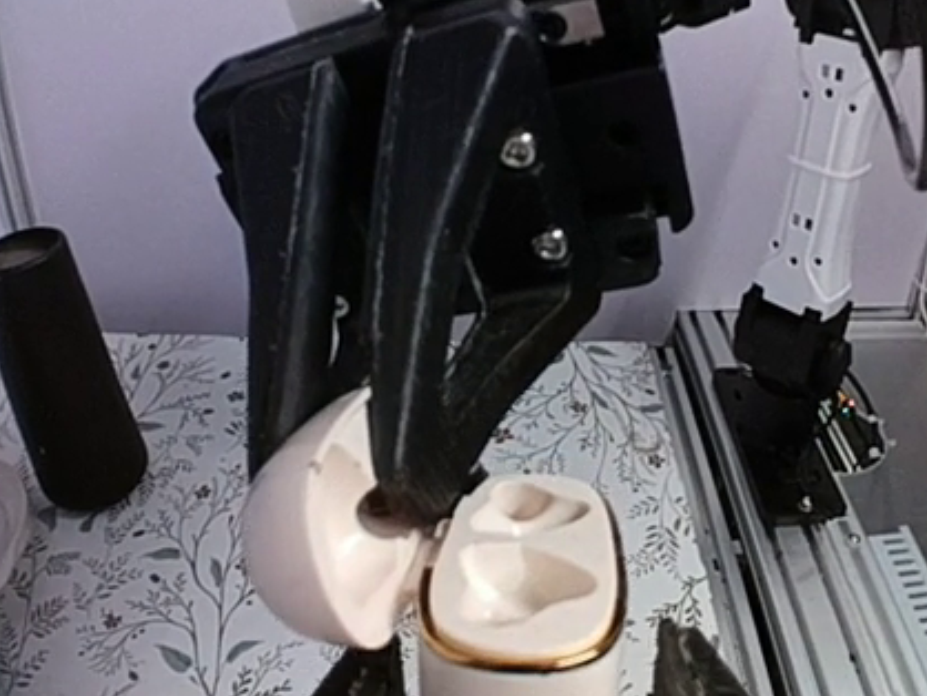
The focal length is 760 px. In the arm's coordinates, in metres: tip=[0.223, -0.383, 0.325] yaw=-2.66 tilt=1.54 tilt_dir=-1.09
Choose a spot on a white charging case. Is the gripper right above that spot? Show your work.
White charging case: at (517, 588)
Going straight down, the gripper lands at: (530, 660)
Gap right in the picture ≈ -0.002 m
Gap up in the picture ≈ -0.008 m, ignoring height (the point only appears above the landing spot because of the viewpoint)
Picture right, in the arm's axes = (cos(yaw), sin(yaw)) = (cos(-2.66), sin(-2.66)) = (-0.886, -0.463)
Picture up, in the arm's axes = (-sin(yaw), cos(yaw)) = (0.463, -0.886)
Move = gap right · picture right + gap up · picture up = -0.002 · (-0.886, -0.463) + (-0.008) · (0.463, -0.886) = (-0.002, 0.008) m
New position = tip + move = (0.223, -0.383) + (-0.002, 0.008) = (0.221, -0.375) m
Length of the move = √((-0.002)² + 0.008²) = 0.008 m
Lined up (within 0.02 m)? 0.008 < 0.02, so yes
